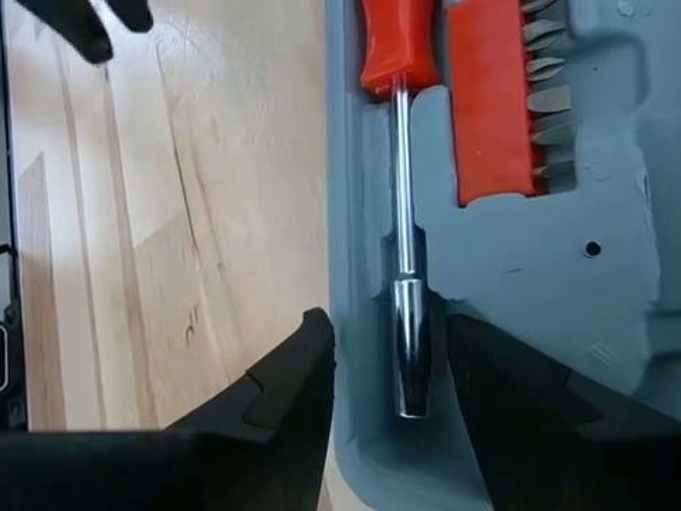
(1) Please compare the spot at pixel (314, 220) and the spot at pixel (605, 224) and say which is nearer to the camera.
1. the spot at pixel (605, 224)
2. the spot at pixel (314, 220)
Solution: 1. the spot at pixel (605, 224)
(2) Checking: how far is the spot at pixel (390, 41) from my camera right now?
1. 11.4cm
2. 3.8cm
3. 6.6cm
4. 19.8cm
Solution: 1. 11.4cm
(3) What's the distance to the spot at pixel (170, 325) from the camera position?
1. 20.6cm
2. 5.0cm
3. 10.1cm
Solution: 1. 20.6cm
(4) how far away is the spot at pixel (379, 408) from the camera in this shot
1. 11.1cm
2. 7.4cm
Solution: 1. 11.1cm
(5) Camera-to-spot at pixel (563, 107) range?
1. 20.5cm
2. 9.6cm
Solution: 2. 9.6cm
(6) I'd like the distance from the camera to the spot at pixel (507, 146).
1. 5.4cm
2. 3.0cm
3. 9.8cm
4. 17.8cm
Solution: 3. 9.8cm
